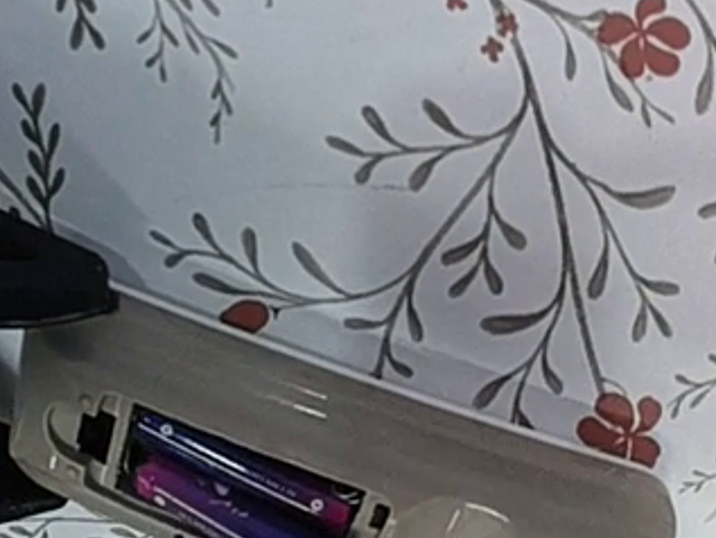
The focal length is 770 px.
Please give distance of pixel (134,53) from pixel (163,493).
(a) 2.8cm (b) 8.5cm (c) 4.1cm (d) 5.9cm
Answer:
(b)
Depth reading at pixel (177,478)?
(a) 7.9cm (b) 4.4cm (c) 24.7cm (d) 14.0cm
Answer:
(d)
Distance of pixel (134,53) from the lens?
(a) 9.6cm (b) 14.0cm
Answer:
(b)
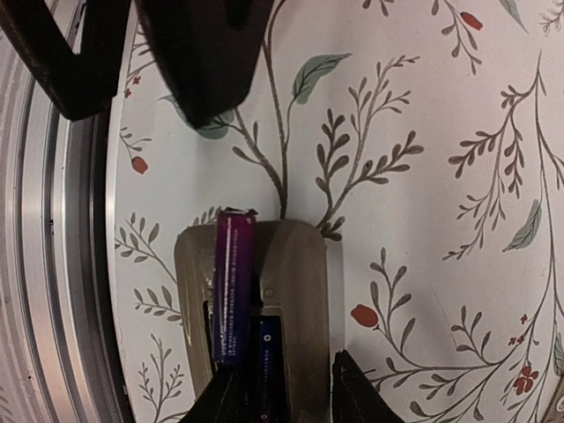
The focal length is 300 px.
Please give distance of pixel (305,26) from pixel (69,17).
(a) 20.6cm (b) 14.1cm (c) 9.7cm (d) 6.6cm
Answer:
(b)
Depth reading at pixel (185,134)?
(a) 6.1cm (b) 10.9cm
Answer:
(b)
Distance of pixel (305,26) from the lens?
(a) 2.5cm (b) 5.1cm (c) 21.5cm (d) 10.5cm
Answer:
(d)
